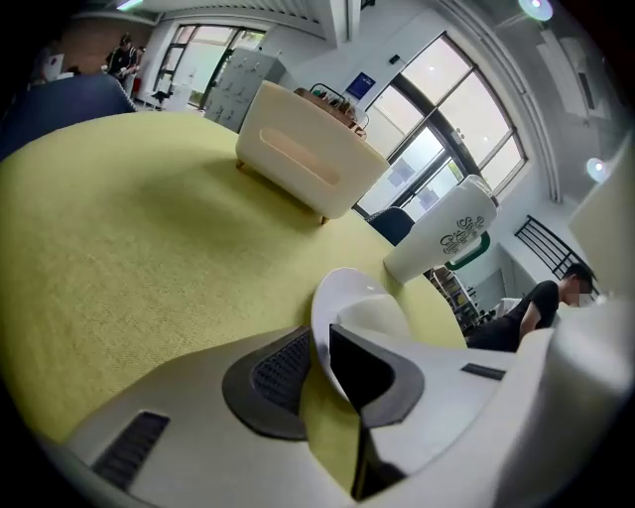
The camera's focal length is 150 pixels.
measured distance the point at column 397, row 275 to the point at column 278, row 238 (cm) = 24.2
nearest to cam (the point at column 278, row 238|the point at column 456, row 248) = point at column 278, row 238
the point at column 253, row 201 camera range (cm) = 17.4
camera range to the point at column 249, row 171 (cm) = 21.6
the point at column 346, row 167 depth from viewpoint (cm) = 17.1
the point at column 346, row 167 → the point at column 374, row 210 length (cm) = 339.2
